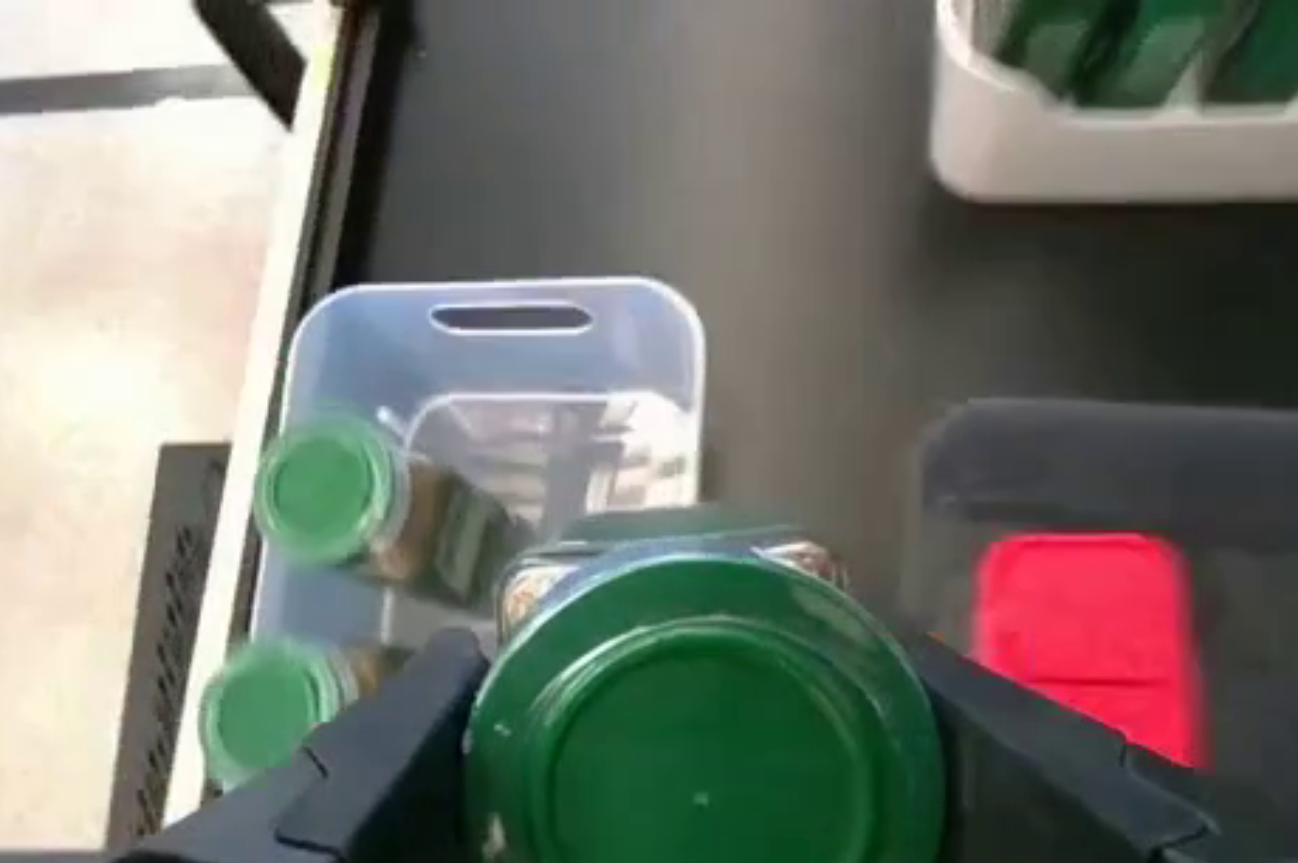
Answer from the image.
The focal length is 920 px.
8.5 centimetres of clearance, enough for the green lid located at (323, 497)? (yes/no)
yes

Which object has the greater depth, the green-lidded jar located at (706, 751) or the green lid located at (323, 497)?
The green lid is deeper.

